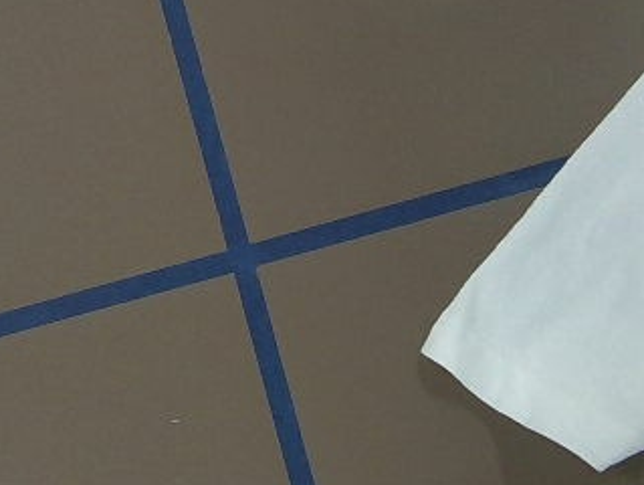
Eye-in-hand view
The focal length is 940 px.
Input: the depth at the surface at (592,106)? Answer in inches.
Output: Approximately 16.1 inches
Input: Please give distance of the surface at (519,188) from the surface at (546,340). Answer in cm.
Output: Approximately 6.5 centimeters
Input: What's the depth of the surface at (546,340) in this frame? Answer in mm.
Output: Approximately 400 millimeters
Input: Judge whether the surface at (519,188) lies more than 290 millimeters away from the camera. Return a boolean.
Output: True
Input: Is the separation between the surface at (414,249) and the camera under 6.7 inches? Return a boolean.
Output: False
